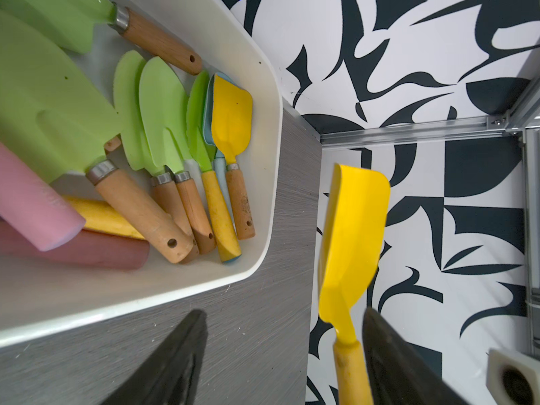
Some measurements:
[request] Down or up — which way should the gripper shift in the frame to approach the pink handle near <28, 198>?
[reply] Up
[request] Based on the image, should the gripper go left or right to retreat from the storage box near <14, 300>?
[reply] Right
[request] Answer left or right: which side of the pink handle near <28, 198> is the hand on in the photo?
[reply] Right
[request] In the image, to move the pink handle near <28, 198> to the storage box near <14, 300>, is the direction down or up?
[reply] Down
